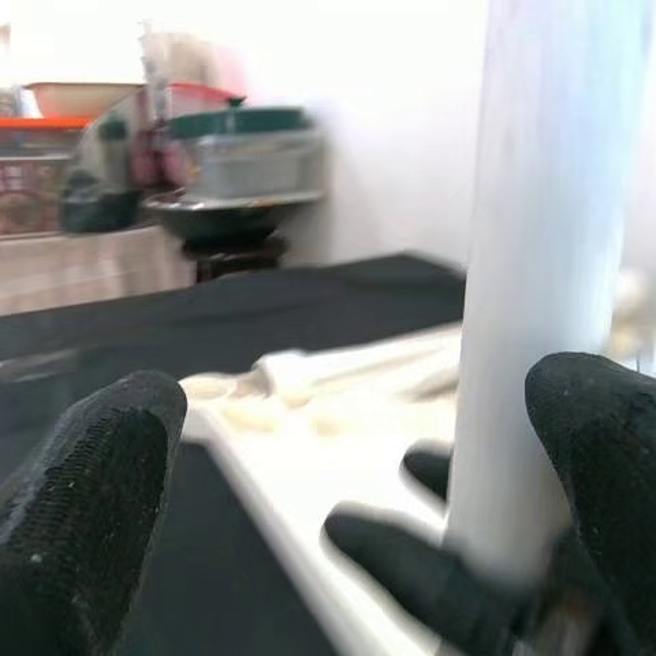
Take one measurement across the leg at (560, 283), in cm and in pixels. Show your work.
True size ≈ 3.1 cm
Opposite edges: (468, 275), (613, 288)
Apparent size = √((613 − 468)² + (288 − 275)²) = 146 px
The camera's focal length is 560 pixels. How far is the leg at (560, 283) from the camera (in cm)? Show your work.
Depth = focal length × true size / apparent size = 560 × 3.1 / 146 = 11.9 cm
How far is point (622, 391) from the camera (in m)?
0.077
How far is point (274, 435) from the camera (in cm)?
48.4
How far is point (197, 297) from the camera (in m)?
0.864
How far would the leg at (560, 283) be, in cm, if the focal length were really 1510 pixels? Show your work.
Depth = focal length × true size / apparent size = 1510 × 3.1 / 146 = 32.1 cm
